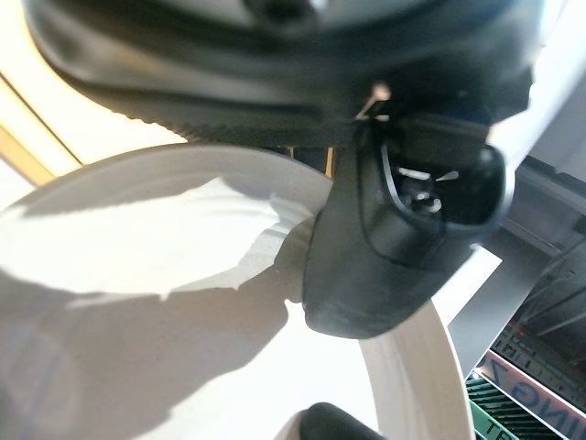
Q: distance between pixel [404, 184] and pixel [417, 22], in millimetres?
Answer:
23 mm
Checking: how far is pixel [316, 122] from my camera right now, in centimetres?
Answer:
5.4 cm
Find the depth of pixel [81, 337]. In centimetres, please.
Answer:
7.1 cm
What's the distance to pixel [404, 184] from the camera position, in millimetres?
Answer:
45 mm
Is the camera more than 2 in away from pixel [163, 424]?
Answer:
yes
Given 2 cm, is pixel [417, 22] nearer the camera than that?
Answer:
no
